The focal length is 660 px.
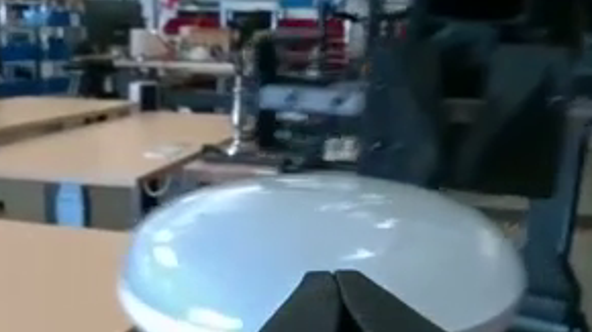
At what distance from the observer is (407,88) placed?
248 mm

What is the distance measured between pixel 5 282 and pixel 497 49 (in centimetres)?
98.3

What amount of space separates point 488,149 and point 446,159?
1.5cm

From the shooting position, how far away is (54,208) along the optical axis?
2153 millimetres

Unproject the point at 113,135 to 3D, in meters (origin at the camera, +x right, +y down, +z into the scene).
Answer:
(-0.750, -0.124, 2.699)

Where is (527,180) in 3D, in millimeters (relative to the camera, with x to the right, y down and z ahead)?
(83, 5, 239)

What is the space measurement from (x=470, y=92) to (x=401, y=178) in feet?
0.14

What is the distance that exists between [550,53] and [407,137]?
0.06m

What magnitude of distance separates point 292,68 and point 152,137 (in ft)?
7.99

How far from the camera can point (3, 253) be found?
1.18 m

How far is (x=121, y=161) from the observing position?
85.66 inches

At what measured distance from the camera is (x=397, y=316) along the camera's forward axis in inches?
3.37

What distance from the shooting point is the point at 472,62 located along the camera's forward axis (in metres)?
0.25

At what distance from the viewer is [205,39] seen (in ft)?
16.49

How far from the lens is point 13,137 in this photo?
2.56 meters

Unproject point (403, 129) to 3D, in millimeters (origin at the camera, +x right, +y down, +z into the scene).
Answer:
(40, -14, 249)

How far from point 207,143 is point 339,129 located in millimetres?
2303

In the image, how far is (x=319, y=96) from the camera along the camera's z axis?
0.28 meters
